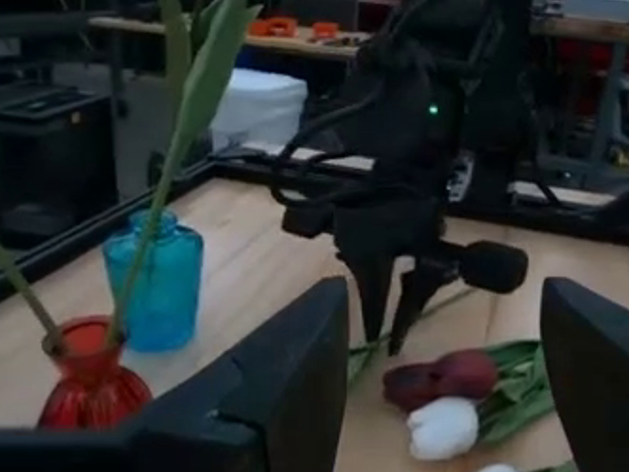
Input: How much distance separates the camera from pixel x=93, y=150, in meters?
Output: Estimated at 2.59 m.
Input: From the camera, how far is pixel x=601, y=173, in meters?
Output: Roughly 3.08 m from the viewpoint.
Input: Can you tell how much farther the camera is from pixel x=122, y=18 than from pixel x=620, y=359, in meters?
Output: 3.16 m.
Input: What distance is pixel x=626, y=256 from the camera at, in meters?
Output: I'd say 0.66 m.
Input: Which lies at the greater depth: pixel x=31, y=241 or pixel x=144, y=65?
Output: Pixel x=144, y=65 sits farther back.
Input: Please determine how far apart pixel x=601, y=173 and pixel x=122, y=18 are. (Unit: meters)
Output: Just about 2.62 m.
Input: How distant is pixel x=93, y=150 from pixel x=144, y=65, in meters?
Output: Just about 1.70 m.
